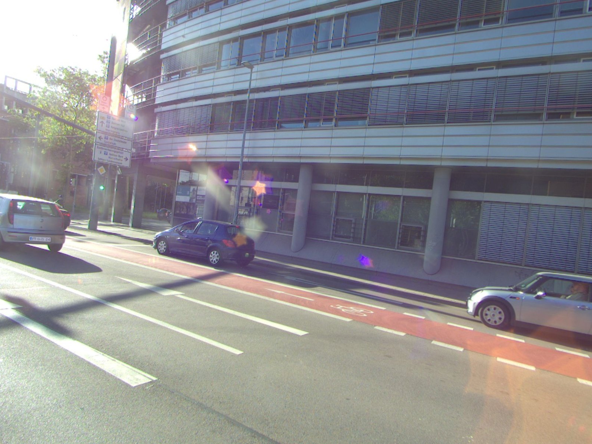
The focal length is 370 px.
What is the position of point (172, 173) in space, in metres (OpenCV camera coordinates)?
(-9.82, -3.70, 29.10)

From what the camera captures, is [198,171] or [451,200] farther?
[198,171]

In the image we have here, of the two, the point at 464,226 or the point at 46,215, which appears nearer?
the point at 46,215

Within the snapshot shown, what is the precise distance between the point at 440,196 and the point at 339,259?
4756 mm

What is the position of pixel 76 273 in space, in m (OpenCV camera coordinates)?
(-4.85, 1.09, 8.03)

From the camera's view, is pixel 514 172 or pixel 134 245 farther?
pixel 134 245

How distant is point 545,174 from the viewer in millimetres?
12967

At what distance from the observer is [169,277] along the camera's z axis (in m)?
9.08

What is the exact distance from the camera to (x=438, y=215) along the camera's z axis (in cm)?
1375

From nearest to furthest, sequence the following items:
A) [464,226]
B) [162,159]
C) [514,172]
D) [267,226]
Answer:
[514,172] < [464,226] < [267,226] < [162,159]

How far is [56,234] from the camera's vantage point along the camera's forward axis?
992 cm

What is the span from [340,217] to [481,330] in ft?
30.8

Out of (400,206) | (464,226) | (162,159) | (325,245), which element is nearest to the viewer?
(464,226)

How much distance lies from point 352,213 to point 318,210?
1.72 meters

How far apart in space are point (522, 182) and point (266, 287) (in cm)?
1018

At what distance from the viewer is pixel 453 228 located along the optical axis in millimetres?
14255

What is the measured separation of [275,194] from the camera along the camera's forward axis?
18901 mm

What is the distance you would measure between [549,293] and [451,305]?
9.82 ft

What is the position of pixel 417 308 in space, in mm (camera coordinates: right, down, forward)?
(3207, 2191, 9572)

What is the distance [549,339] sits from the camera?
25.9 feet

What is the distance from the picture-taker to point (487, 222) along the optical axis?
13548mm

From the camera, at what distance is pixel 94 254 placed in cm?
1164

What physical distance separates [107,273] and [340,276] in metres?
7.70
